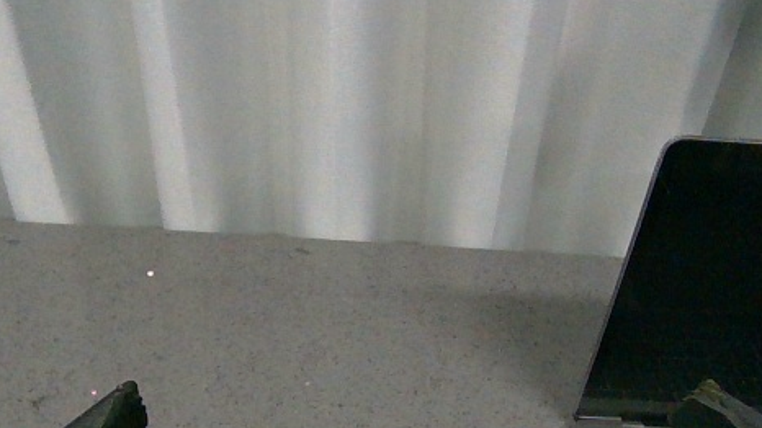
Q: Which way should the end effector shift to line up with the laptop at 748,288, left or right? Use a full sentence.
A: To reach the laptop at 748,288, the hand has to go right.
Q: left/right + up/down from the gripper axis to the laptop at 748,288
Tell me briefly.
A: You'd move 8.5 inches to the right and 4.9 inches down.
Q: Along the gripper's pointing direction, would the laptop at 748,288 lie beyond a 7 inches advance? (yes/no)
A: Yes
